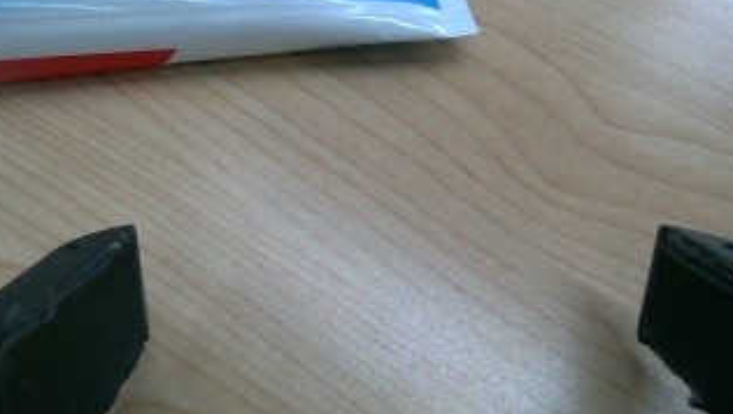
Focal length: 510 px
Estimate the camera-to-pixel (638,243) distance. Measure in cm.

11.5

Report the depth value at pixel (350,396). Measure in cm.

9.8

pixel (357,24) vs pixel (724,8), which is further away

pixel (724,8)

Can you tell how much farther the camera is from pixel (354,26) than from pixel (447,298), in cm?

2.1

